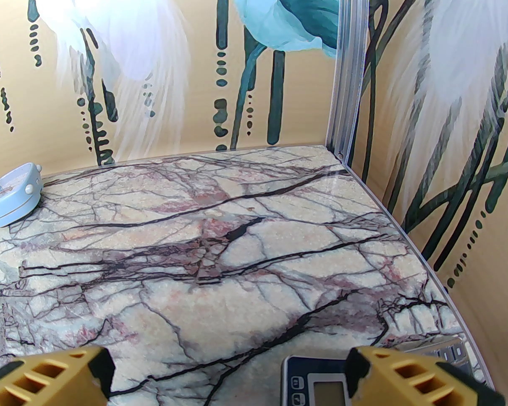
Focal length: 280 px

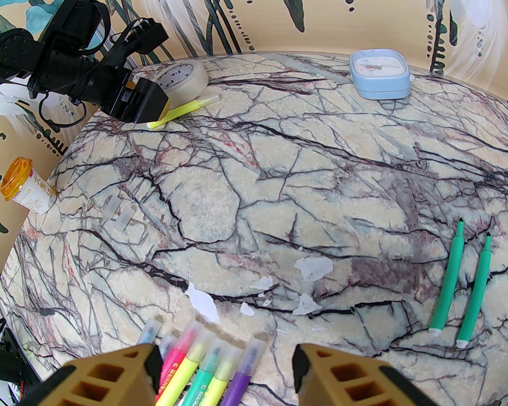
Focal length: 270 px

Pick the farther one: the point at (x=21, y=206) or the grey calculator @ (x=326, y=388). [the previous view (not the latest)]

The point at (x=21, y=206).

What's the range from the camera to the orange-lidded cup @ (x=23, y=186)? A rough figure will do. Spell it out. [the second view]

Thirty-seven centimetres.

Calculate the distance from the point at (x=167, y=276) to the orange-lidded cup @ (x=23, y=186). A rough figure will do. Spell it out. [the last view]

Thirty-four centimetres.

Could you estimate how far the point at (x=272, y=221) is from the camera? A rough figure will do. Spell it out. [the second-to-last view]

Thirty centimetres.

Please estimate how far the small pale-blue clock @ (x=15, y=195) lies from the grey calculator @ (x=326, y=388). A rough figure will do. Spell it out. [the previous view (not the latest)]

Thirty-seven centimetres.

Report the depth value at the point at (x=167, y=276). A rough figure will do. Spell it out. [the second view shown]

Twenty-eight centimetres.

